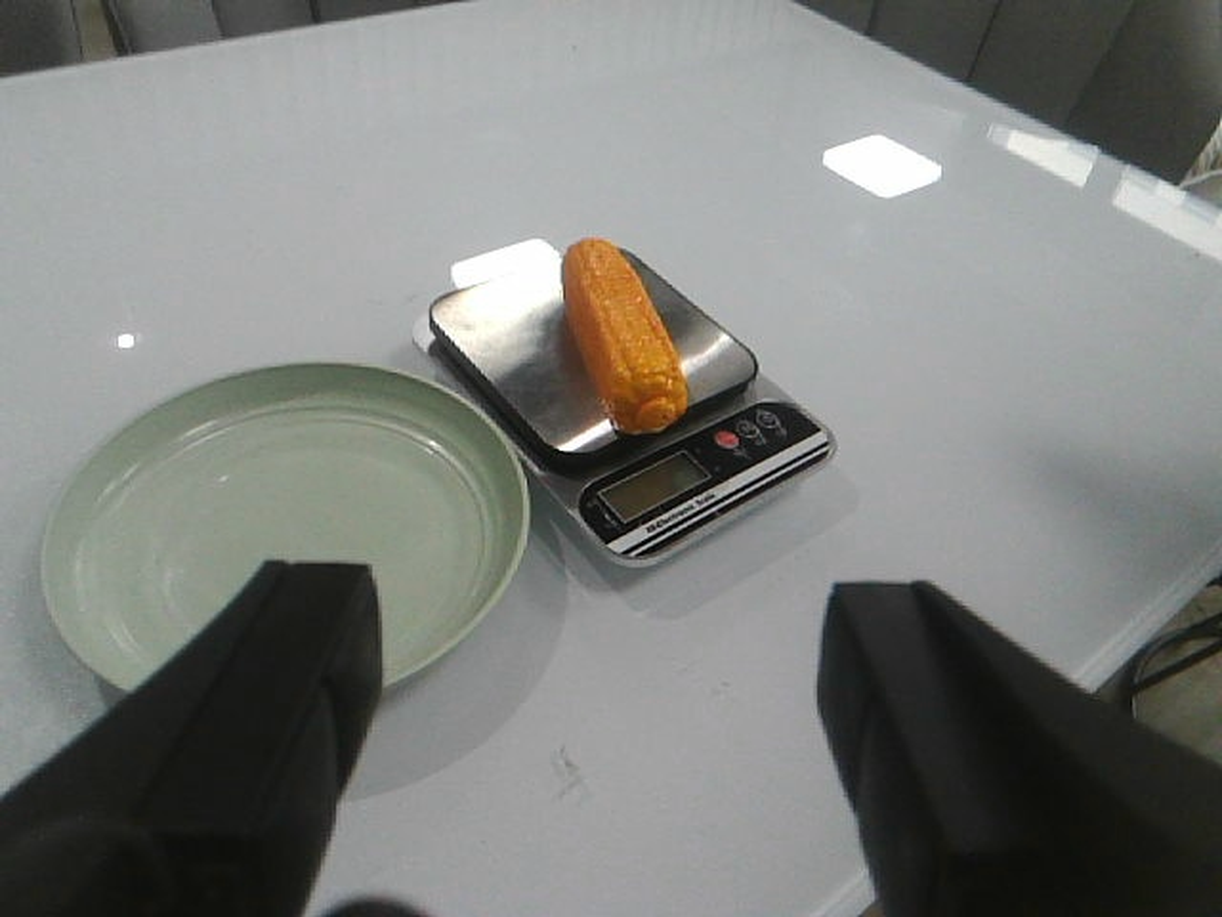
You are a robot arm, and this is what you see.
If the robot picked up the plate at (371, 467), would it need to carry it left or right to reach the corn?
right
To bring the scale at (646, 495) to the plate at (371, 467), should the robot move it toward the left or the right side of the image?
left
Is the corn narrow enough to fit between fingers that open to 7 centimetres?
Yes.
